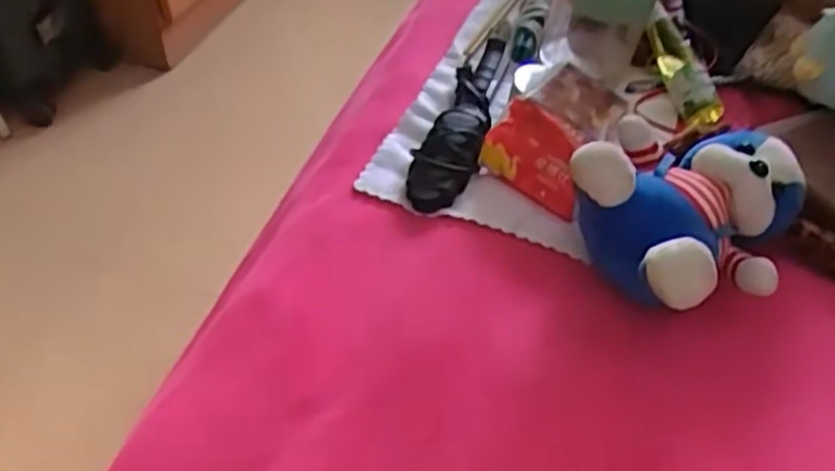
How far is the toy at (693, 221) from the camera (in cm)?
64.1
